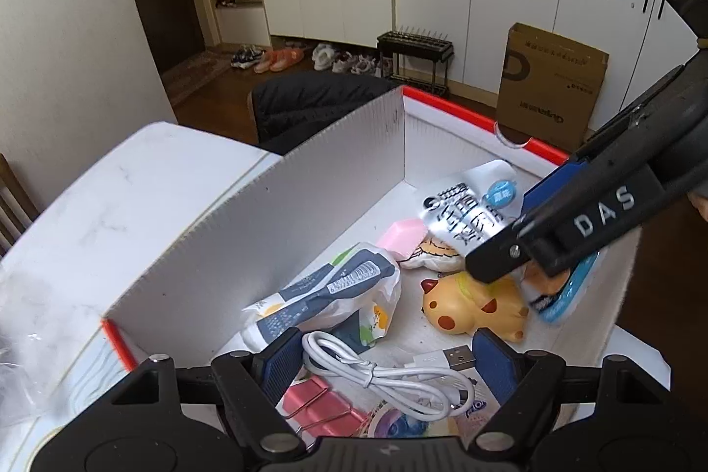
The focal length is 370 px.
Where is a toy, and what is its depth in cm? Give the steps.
Location: (458, 304)
Edge pixels: (423, 298), (528, 311)
Size in the image = sqrt((528 - 423)^2 + (311 - 298)^2) = 106 px
Actual size: about 7.3 cm
Distance = focal length * actual size / size in the image = 370 * 7.3 / 106 = 25.5 cm
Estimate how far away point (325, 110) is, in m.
0.452
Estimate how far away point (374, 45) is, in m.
1.887
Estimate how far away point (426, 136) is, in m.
0.307
